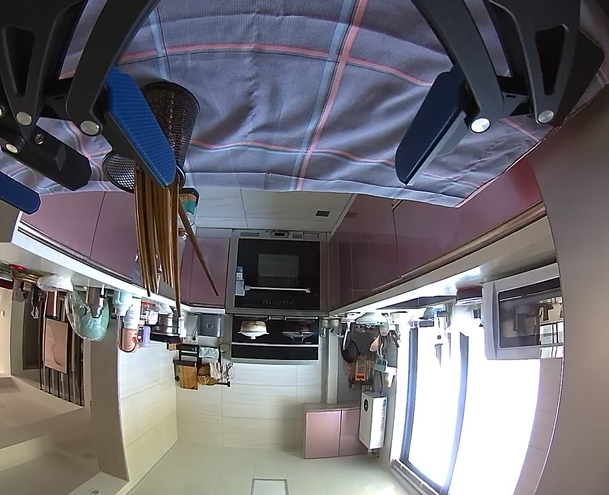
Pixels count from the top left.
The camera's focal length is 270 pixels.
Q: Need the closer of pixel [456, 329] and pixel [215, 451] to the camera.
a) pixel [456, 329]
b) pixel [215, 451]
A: a
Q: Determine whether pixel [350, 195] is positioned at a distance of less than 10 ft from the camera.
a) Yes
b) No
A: a
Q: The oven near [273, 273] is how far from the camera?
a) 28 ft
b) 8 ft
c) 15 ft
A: b
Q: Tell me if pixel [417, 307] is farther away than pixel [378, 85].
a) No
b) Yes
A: b
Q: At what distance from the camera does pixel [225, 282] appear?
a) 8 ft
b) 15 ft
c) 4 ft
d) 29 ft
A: a
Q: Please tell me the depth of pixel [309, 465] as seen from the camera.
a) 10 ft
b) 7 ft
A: b
